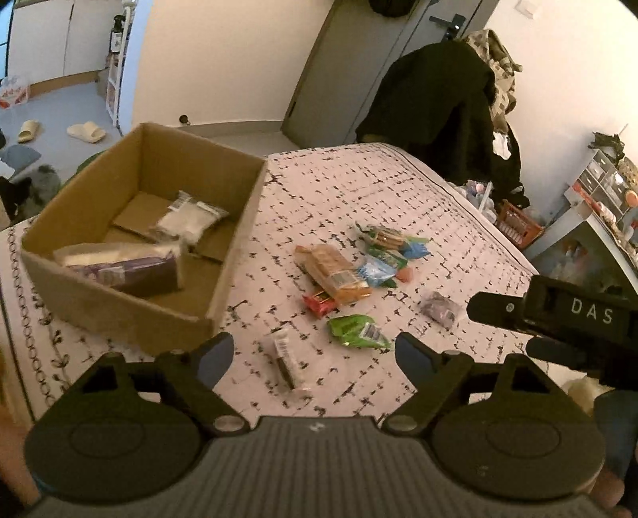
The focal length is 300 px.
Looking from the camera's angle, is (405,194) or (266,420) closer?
(266,420)

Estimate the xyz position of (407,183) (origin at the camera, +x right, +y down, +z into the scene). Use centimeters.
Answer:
(19.0, -17.1, 58.5)

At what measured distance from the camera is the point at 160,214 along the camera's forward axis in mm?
302

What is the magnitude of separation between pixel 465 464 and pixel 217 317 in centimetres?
16.3

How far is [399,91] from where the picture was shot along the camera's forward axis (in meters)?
0.675

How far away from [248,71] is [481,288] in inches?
54.28

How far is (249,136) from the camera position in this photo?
147.7cm

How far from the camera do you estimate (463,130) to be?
1.993ft

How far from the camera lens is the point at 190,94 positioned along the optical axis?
1091mm

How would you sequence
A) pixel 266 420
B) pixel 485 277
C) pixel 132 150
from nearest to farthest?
pixel 266 420 < pixel 132 150 < pixel 485 277

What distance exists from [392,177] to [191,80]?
1.055 metres

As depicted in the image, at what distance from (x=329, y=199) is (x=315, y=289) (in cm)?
18.9

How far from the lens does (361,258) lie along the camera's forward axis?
1.265 ft

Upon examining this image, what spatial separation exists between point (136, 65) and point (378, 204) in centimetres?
111.2

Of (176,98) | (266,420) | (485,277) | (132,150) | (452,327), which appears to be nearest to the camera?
(266,420)

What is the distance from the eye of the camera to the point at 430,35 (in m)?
0.914

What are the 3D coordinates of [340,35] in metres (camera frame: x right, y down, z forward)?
(0.124, -1.180, 1.185)

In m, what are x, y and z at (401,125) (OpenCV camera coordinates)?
(0.223, -0.367, 0.693)

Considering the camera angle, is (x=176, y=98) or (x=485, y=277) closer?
(x=485, y=277)

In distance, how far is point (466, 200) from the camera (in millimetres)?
660

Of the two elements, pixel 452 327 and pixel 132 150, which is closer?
pixel 132 150

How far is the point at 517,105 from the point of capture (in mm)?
796

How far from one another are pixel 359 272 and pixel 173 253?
0.195 metres
